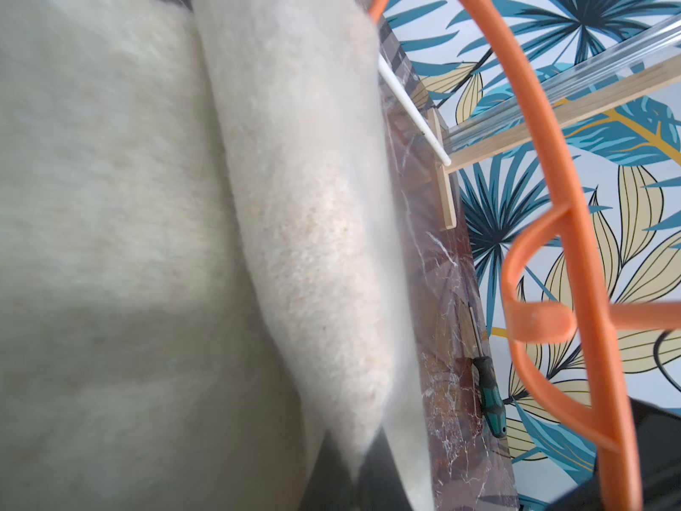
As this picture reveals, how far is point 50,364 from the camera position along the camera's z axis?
75 mm

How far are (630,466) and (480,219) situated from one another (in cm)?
64.4

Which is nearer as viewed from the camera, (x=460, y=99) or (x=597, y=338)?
(x=597, y=338)

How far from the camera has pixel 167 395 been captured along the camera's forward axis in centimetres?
9.4

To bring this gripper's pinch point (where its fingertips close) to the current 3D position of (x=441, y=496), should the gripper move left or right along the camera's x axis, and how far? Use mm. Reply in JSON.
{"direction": "right", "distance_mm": 88}

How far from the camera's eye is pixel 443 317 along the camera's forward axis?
367 mm

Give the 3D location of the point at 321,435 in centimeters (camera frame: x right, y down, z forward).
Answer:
(-0.5, 4.7, 7.9)

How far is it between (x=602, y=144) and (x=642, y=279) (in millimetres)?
249

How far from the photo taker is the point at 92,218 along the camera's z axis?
3.40 inches

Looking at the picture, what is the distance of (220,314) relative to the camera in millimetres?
112

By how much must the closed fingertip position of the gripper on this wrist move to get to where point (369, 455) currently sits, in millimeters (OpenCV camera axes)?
(3, -4, -26)

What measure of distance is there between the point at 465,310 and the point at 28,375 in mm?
471

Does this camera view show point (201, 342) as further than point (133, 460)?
Yes

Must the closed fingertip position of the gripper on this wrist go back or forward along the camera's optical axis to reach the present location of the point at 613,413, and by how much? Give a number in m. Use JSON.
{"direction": "back", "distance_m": 0.025}

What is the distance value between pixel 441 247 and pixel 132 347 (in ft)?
1.295

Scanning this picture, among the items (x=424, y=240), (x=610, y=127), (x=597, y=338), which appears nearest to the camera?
(x=597, y=338)

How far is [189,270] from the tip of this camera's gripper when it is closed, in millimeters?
74

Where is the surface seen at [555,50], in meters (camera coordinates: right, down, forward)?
(0.412, -0.368, 0.527)

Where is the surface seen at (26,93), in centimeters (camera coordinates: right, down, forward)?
(-8.5, -4.1, 8.1)

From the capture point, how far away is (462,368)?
14.98 inches

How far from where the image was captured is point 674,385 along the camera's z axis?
0.416 m

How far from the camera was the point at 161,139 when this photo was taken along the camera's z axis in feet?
0.347

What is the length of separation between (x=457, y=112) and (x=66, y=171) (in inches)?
28.67

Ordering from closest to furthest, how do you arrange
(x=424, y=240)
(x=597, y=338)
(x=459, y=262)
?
(x=597, y=338) < (x=424, y=240) < (x=459, y=262)

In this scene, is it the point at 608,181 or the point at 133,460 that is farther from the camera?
the point at 608,181

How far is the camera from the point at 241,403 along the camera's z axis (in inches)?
4.41

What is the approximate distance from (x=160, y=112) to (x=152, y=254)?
5.0 centimetres
